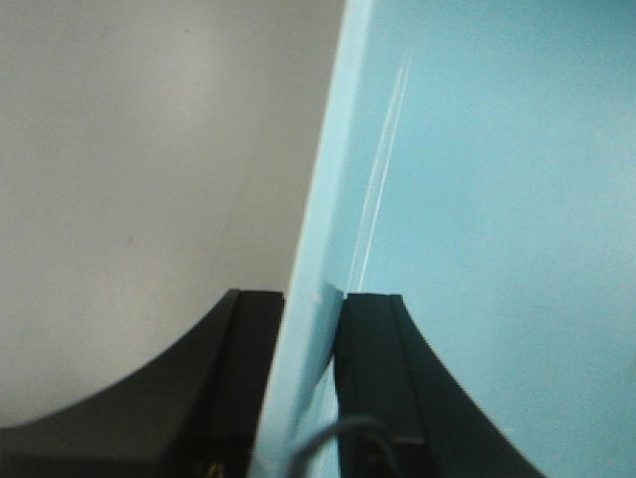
How far does the spot at pixel 408,382 lie from the point of view of this shot? (Unit: millimetres) A rough figure will do. Say it as you would aloud. Answer: Eighty-six millimetres
How far is the spot at pixel 195,399 from me, looking through this camera? (Unit: millimetres) A rough figure will do. Say it as you would aloud. Answer: Seventy-three millimetres
How far is the spot at pixel 408,382 located from the spot at pixel 495,90? (Unit: millimetres) A rough figure will do. Say it as you would aloud. Answer: One hundred forty-eight millimetres
How far away from the viewer does the spot at pixel 399,35 sit? (Unit: millimetres) A rough figure will do. Say it as you would aloud. Answer: One hundred seventy-six millimetres
Can you tell how far the spot at pixel 599,377 is from the camera? (Unit: millimetres) A rough figure will do. Say it as you would aloud. Answer: One hundred ninety-six millimetres
So how far away from us is the spot at pixel 479,38 in this picture? (Unit: millimetres) A rough figure will do. Say it as you would aloud. Answer: One hundred ninety-nine millimetres
Between the spot at pixel 195,399 and the spot at pixel 479,38, how far is it? (Unit: millimetres) A rough figure will do. Say it as you would aloud. Answer: One hundred eighty millimetres
Say the depth of the spot at pixel 495,90. (Unit: millimetres) A rough figure will do. Say it as you would aloud. Answer: One hundred ninety-eight millimetres
